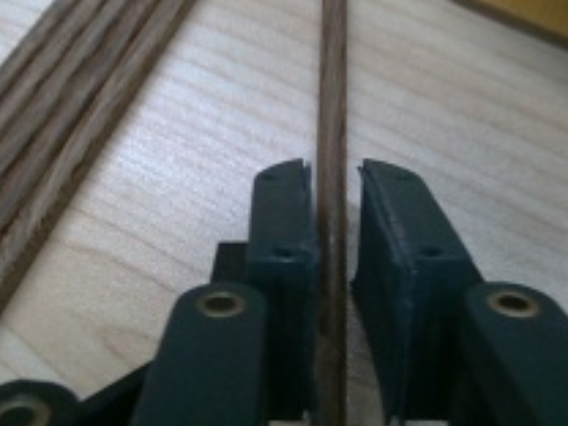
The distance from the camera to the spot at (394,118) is 4.8 in.
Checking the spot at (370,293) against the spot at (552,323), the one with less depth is the spot at (552,323).
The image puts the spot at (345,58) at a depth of 5.0 in.
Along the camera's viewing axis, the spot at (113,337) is 4.4 in out.
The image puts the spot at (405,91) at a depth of 4.9 in.
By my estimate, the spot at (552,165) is 4.7 in from the camera.
